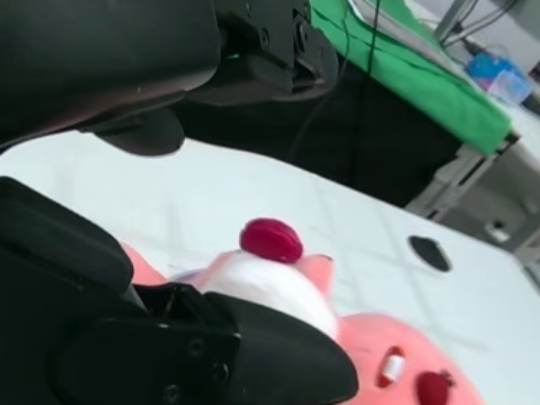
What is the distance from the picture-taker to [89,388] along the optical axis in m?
0.089

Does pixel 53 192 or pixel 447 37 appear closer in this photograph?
pixel 53 192

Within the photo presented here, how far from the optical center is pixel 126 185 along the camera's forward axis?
457mm

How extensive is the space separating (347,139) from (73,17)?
921 mm

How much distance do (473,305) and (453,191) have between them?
48.8 cm

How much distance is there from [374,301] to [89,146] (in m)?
0.289

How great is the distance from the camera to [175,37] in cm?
8.0

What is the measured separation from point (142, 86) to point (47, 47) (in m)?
0.015

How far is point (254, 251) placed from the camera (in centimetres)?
29.8

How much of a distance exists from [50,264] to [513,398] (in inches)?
20.95

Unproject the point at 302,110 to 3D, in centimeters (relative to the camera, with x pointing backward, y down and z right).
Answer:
(-92.3, -14.6, 5.1)

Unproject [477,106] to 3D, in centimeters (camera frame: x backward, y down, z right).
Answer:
(-99.4, -16.2, 35.0)

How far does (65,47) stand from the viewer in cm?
6.6

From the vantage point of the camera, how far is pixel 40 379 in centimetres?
8.4

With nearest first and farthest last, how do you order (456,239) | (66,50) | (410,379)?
(66,50)
(410,379)
(456,239)

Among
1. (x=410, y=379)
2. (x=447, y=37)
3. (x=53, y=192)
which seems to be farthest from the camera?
(x=447, y=37)

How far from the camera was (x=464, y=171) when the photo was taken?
106.3cm

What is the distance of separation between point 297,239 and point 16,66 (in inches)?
9.74

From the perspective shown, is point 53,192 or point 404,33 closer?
point 53,192

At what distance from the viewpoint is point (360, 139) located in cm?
97.7

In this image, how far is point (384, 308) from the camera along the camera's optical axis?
0.528 meters

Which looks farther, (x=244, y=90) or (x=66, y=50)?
(x=244, y=90)

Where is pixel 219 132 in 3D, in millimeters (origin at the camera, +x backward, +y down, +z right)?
(-908, -111, -81)
